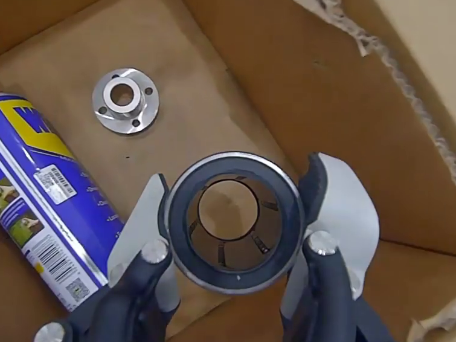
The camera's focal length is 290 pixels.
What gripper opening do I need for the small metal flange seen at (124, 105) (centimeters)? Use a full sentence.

From the image, the width of the small metal flange seen at (124, 105) is estimated at 5.7 cm.

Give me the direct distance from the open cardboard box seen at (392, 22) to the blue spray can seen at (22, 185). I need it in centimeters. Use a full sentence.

The actual distance between the open cardboard box seen at (392, 22) and the blue spray can seen at (22, 185) is close to 21.2 cm.

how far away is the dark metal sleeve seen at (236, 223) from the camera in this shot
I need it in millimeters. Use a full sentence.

Looking through the camera, the dark metal sleeve seen at (236, 223) is about 252 mm away.

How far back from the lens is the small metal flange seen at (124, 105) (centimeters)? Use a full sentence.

The small metal flange seen at (124, 105) appears at a camera distance of 25.1 cm.

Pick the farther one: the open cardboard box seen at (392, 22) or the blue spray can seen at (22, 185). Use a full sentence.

Checking the open cardboard box seen at (392, 22) against the blue spray can seen at (22, 185), the farther from the camera turns out to be the blue spray can.

